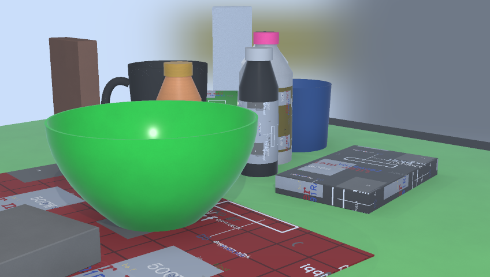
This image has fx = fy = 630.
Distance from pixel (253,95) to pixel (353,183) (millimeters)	148
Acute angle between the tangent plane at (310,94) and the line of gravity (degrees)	3
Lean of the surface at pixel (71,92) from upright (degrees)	0
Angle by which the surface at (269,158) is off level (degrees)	90
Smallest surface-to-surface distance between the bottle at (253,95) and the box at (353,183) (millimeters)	39
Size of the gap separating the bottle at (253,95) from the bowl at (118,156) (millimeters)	64
